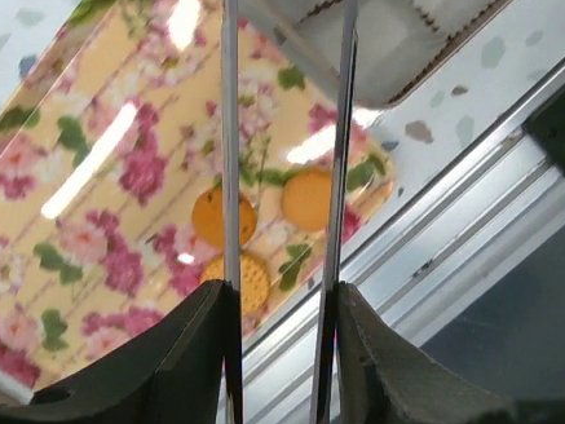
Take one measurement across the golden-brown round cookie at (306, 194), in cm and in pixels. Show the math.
True span: about 4.0 cm
Opposite edges: (302, 229), (309, 168)
Apparent span = sqrt((309 - 302)^2 + (229 - 168)^2) = 61 px
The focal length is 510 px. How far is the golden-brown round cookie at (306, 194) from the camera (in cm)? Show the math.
Distance = focal length * true span / apparent span = 510 * 4.0 / 61 = 33.4 cm
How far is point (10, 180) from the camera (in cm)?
32.5
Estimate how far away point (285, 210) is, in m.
0.32
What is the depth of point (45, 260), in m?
0.34
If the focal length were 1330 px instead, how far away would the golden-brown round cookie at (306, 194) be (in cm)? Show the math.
Distance = focal length * true span / apparent span = 1330 * 4.0 / 61 = 87.2 cm
